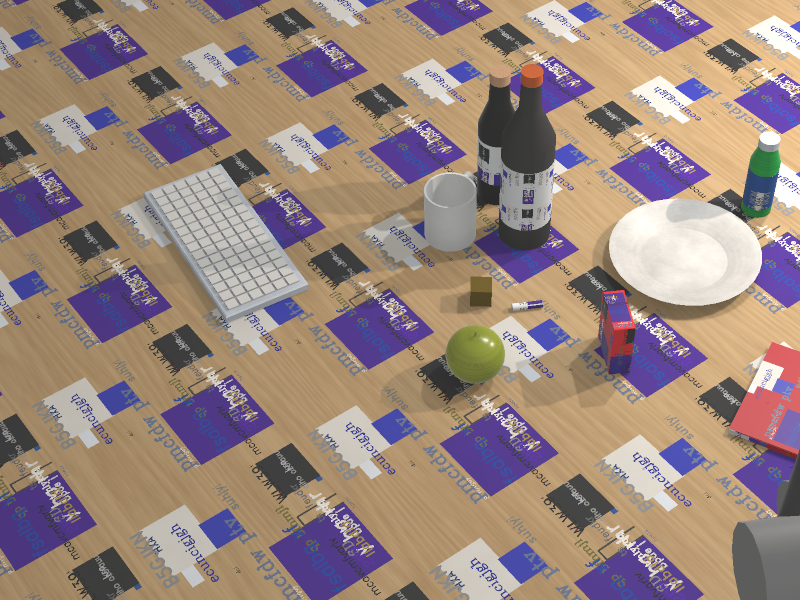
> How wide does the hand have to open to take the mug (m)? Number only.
0.07
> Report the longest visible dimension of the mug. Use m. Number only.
0.12
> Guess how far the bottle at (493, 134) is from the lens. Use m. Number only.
2.19
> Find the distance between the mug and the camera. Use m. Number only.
2.16
